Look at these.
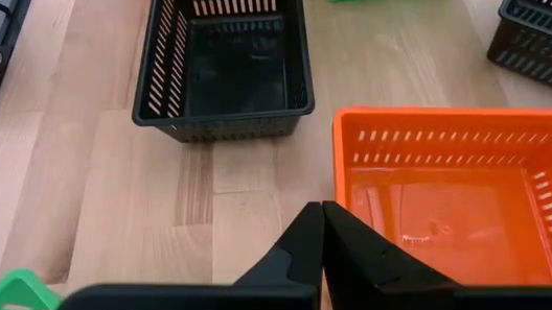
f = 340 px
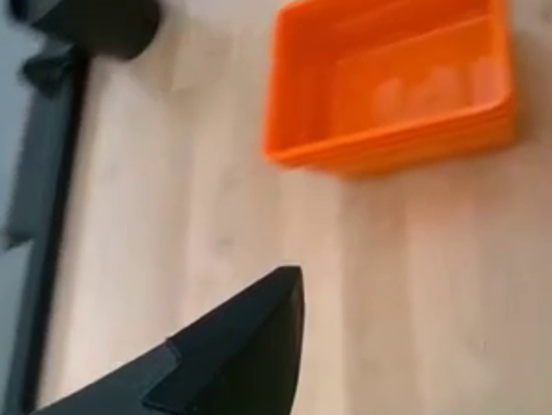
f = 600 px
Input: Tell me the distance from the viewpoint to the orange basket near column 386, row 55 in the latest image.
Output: 41.5cm
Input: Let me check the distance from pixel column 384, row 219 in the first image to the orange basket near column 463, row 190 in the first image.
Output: 5.9cm
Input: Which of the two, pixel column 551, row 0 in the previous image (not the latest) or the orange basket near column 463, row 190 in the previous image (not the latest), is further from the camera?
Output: pixel column 551, row 0 in the previous image (not the latest)
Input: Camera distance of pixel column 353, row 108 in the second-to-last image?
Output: 18.8cm
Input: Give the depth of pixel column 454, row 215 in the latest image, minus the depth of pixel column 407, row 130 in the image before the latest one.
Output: 15.3cm
